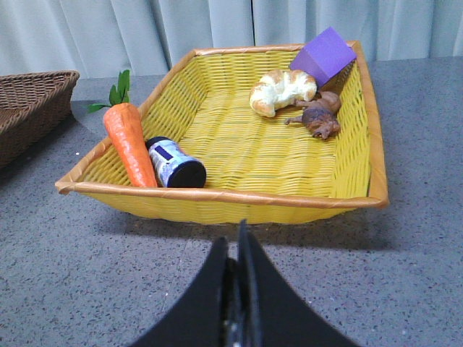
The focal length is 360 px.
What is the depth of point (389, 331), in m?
0.249
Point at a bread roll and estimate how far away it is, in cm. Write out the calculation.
Position in the image: (282, 90)
Edges: (250, 103), (311, 76)
Span in pixels = sqrt((311 - 250)**2 + (103 - 76)**2) = 67 px
True span ~ 9.4 cm
Distance from the camera = focal length * true span / span in pixels = 360 * 9.4 / 67 = 50.5 cm
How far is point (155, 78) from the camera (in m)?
0.769
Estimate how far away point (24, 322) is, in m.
0.290
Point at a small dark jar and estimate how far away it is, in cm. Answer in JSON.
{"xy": [176, 163], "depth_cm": 36.2}
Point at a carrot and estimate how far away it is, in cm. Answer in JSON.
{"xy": [131, 144], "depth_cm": 37.7}
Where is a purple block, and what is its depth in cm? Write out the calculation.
Position in the image: (327, 54)
Edges: (306, 72), (344, 40)
Span in pixels = sqrt((344 - 306)**2 + (72 - 40)**2) = 50 px
True span ~ 6.9 cm
Distance from the camera = focal length * true span / span in pixels = 360 * 6.9 / 50 = 49.7 cm
